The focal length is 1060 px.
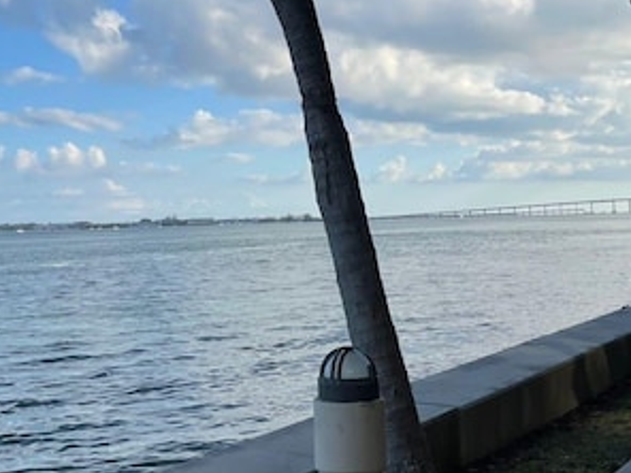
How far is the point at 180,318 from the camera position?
29.0 m

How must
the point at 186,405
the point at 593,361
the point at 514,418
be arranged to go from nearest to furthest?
the point at 514,418, the point at 593,361, the point at 186,405

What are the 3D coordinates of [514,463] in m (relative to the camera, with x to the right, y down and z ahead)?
(1.32, 1.50, 7.11)

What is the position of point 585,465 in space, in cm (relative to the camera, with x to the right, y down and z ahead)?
(177, 150, 705)

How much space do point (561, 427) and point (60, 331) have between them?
19917 millimetres

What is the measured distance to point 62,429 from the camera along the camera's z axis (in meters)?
13.2

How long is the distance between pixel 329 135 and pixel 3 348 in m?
19.4

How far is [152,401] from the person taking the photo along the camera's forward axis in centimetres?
1504

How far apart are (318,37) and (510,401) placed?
3.46 meters

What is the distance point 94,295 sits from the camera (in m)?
40.7

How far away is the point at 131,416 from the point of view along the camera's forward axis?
13945mm

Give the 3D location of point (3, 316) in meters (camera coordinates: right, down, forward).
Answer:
(-9.34, 2.38, 32.06)

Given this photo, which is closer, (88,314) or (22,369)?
(22,369)

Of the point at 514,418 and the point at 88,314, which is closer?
the point at 514,418

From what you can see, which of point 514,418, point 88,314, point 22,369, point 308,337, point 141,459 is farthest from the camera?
point 88,314

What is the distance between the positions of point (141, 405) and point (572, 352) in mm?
7142

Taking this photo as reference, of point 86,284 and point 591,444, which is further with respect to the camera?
point 86,284

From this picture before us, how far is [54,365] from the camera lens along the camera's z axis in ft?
64.6

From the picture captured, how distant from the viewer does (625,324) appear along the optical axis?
1180cm

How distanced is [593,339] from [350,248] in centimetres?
595

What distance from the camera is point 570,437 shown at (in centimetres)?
792

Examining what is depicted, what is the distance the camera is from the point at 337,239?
17.3 feet

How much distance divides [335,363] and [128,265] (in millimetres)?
68834
